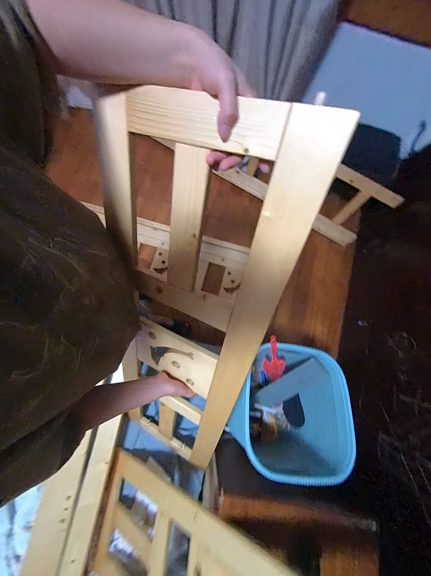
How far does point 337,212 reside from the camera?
4.225ft

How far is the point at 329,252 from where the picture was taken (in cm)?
136.1

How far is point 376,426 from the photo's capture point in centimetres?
87.8

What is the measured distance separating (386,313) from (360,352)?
0.259 meters

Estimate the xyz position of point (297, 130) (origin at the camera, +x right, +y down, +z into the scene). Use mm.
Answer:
(92, -177, 231)

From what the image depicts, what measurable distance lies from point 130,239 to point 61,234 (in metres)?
0.125

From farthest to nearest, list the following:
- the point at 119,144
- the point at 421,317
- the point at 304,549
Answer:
the point at 421,317 > the point at 304,549 > the point at 119,144

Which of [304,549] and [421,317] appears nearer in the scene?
[304,549]

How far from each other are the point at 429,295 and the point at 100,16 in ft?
4.895

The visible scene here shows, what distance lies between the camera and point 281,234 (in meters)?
0.290

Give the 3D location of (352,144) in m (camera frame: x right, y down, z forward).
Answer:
(0.810, -0.844, 1.212)

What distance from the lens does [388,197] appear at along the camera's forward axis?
108.6 centimetres

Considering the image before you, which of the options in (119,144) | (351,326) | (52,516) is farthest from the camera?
(351,326)

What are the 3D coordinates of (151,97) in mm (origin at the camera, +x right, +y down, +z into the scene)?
(-87, -259, 280)

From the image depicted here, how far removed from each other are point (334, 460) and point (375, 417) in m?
0.343

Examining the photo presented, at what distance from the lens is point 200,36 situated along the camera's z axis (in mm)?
230

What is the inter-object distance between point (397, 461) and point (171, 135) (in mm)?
1213

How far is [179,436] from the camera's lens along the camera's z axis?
2.683 ft

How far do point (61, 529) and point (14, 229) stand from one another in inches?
38.77

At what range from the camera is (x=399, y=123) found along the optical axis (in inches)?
42.57

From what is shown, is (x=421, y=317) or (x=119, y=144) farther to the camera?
(x=421, y=317)

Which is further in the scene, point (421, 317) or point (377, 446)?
point (421, 317)

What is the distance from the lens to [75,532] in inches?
26.90
